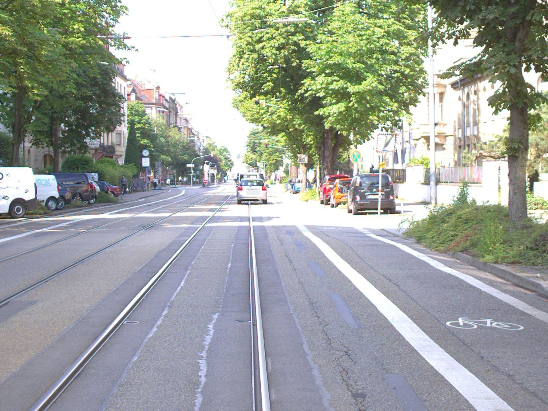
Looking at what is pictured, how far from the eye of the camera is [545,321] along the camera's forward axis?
543 inches

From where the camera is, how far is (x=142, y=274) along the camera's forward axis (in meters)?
19.0

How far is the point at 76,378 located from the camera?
30.5ft

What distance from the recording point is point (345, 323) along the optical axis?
1279 centimetres

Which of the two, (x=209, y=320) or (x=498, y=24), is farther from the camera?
(x=498, y=24)

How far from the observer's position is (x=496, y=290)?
17.7 meters

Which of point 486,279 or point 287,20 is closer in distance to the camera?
point 486,279

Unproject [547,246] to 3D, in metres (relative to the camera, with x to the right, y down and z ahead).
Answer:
(4.55, 0.67, 19.60)

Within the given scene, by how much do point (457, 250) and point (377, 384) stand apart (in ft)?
51.8

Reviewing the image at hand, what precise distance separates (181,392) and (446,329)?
16.0 ft

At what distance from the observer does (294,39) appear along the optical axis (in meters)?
66.5

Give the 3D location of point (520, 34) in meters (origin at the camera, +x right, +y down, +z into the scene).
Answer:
(4.65, -3.21, 22.27)

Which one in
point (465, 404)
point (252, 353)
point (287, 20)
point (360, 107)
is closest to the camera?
point (465, 404)

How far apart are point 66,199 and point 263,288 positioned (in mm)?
39006

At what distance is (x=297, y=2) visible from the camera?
228 feet

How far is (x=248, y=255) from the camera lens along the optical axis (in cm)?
2399

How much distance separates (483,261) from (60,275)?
781 cm

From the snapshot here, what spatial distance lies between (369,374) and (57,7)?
38288 mm

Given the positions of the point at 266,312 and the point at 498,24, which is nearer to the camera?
the point at 266,312

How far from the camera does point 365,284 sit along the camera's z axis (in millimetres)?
17645

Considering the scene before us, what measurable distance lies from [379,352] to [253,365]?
148cm

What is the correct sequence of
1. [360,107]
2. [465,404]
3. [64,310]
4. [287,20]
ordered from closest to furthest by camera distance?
[465,404], [64,310], [360,107], [287,20]

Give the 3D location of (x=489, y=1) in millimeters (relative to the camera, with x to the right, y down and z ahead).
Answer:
(4263, -4001, 23277)
